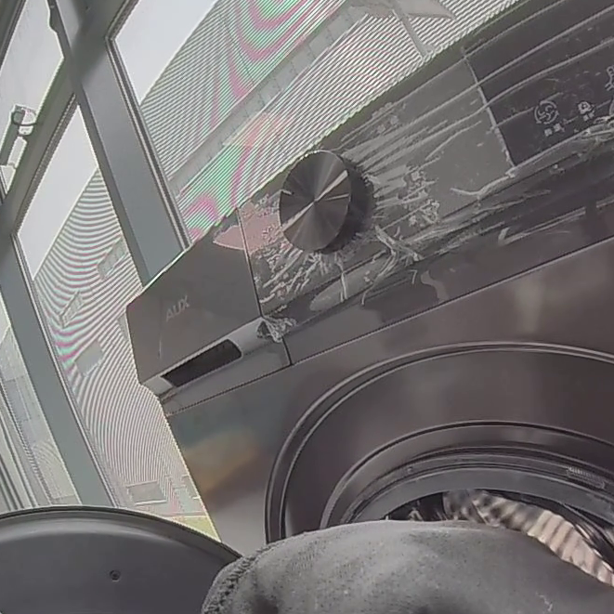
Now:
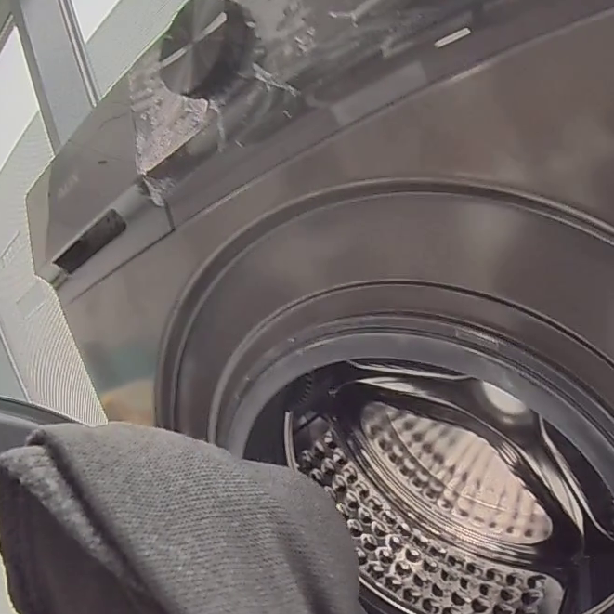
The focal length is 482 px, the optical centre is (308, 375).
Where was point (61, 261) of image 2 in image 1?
[170, 376]
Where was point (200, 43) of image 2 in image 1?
[321, 203]
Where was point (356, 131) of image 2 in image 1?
[475, 296]
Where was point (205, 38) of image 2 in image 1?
[326, 198]
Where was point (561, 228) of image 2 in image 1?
out of view
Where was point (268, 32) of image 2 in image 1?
[390, 198]
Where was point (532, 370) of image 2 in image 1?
out of view
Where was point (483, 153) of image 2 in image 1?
[592, 323]
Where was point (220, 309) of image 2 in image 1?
[336, 435]
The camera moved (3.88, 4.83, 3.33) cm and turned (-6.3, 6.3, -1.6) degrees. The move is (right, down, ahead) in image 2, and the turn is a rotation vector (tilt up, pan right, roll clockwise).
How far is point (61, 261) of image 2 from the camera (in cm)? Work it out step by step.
Match in image 1: (170, 376)
Lens distortion: too large to triangulate
Estimated depth ~ 39.1 cm
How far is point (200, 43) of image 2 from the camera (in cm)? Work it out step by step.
Match in image 1: (321, 203)
Lens distortion: too large to triangulate
Estimated depth ~ 22.6 cm
